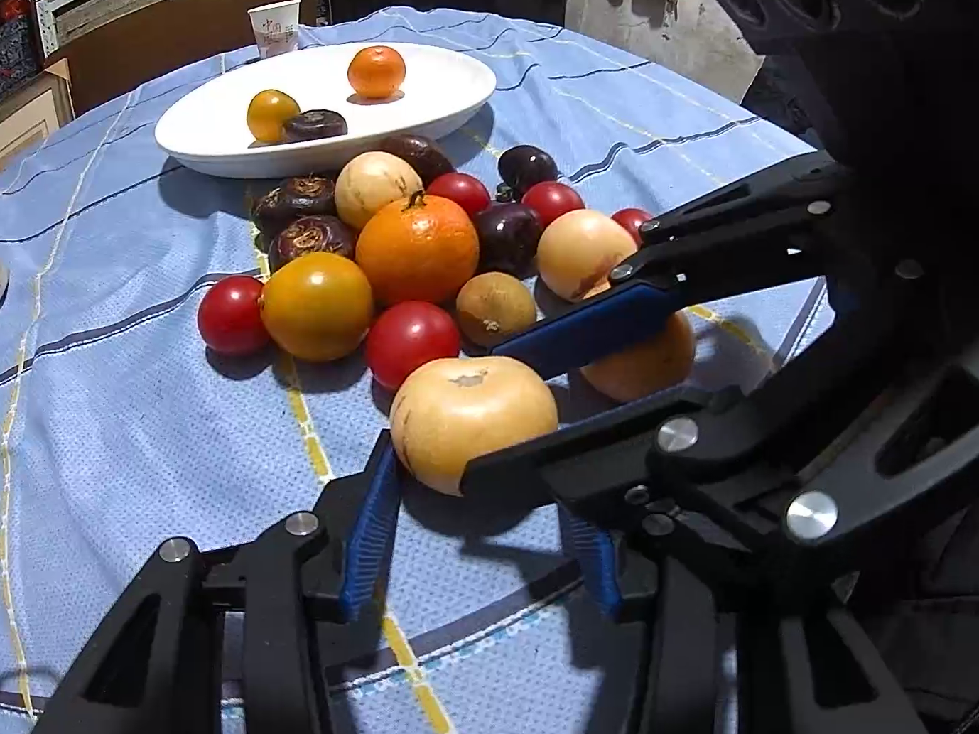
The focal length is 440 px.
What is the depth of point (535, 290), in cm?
18.2
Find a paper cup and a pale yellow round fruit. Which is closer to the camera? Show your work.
Paper cup: pixel (273, 28), depth ≈ 41.5 cm
Pale yellow round fruit: pixel (472, 424), depth ≈ 9.8 cm
Depths: 9.8 < 41.5
Closer: pale yellow round fruit
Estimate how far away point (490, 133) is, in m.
0.285
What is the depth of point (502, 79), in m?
0.385
